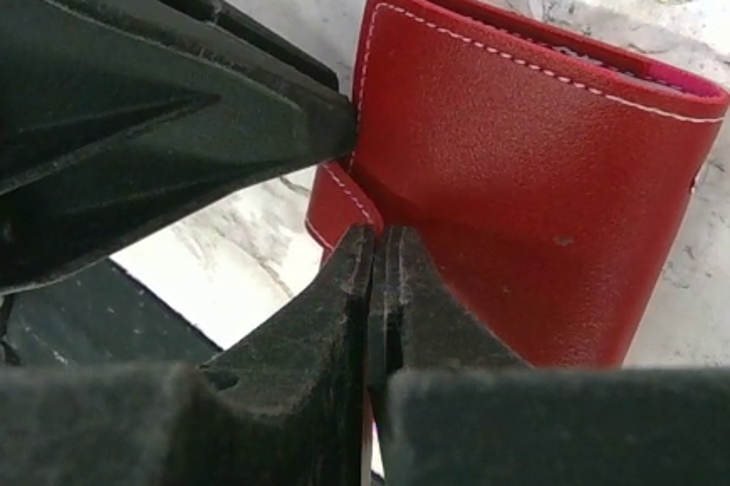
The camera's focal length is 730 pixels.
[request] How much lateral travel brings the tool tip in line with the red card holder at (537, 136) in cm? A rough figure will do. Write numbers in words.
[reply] Three centimetres to the right.
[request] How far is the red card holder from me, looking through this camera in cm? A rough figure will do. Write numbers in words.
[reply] Fourteen centimetres.
